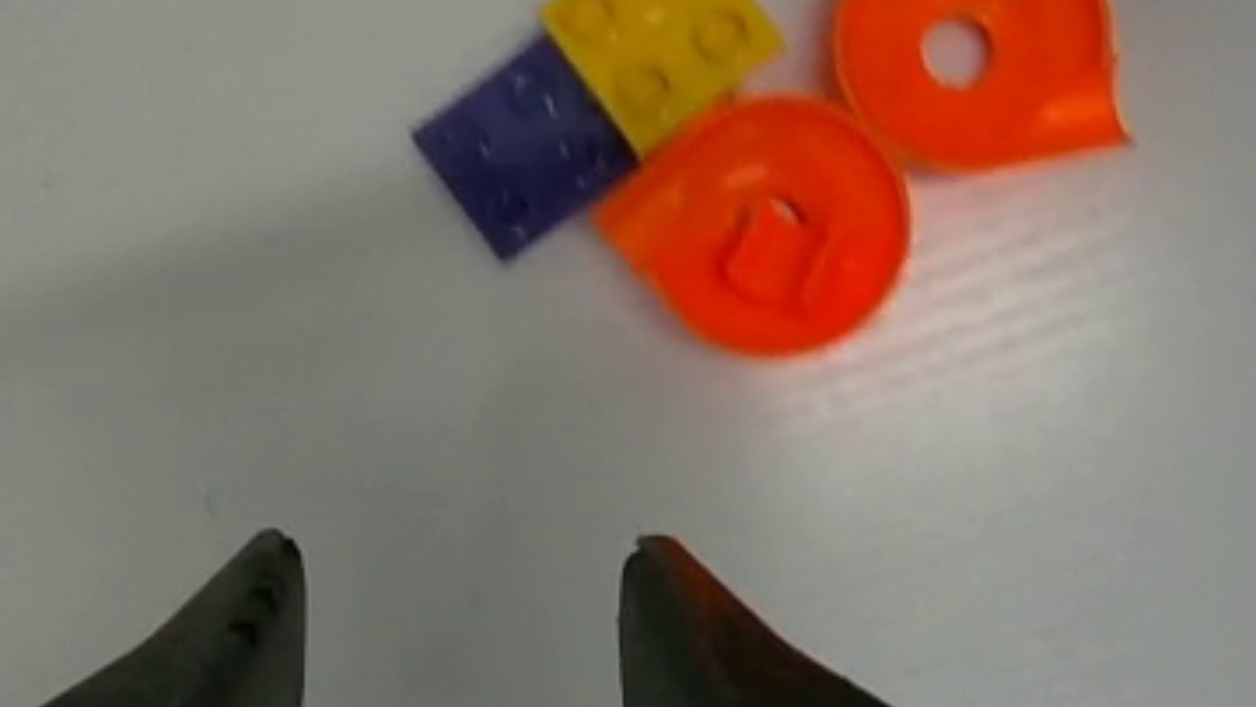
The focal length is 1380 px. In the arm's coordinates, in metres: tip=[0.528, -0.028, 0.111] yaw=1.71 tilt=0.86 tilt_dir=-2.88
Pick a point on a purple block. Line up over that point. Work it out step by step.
Purple block: pixel (526, 148)
Spot straight below the gripper: (554, 477)
Offset right in the picture ≈ -0.004 m
Offset up in the picture ≈ 0.062 m
Picture right, in the arm's axes = (cos(yaw), sin(yaw)) = (cos(1.71), sin(1.71)) = (-0.139, 0.990)
Picture up, in the arm's axes = (-sin(yaw), cos(yaw)) = (-0.990, -0.139)
Move = offset right × picture right + offset up × picture up = -0.004 × (-0.139, 0.990) + 0.062 × (-0.990, -0.139) = (-0.061, -0.013) m
Target = tip + move = (0.528, -0.028) + (-0.061, -0.013) = (0.467, -0.041) m
Distance to move = √((-0.061)² + (-0.013)²) = 0.062 m
Lined up already (within 0.02 m)? 0.062 ≥ 0.02, so no
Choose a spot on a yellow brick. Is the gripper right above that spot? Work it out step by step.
Yellow brick: pixel (659, 29)
Spot straight below the gripper: (554, 477)
Offset right in the picture ≈ 0.021 m
Offset up in the picture ≈ 0.079 m
Picture right, in the arm's axes = (cos(yaw), sin(yaw)) = (cos(1.71), sin(1.71)) = (-0.139, 0.990)
Picture up, in the arm's axes = (-sin(yaw), cos(yaw)) = (-0.990, -0.139)
Move = offset right × picture right + offset up × picture up = 0.021 × (-0.139, 0.990) + 0.079 × (-0.990, -0.139) = (-0.081, 0.010) m
Target = tip + move = (0.528, -0.028) + (-0.081, 0.010) = (0.447, -0.018) m
Distance to move = √((-0.081)² + 0.010²) = 0.082 m
Lined up (within 0.02 m)? 0.082 ≥ 0.02, so no
